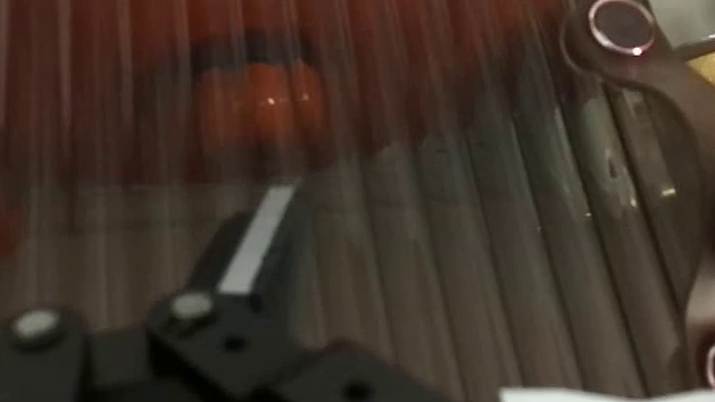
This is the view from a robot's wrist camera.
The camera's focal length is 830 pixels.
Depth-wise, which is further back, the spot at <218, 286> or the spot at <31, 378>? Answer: spot at <218, 286>
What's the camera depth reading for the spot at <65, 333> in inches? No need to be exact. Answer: 4
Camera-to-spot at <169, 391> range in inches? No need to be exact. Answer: 4
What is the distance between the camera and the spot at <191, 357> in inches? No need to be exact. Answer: 4
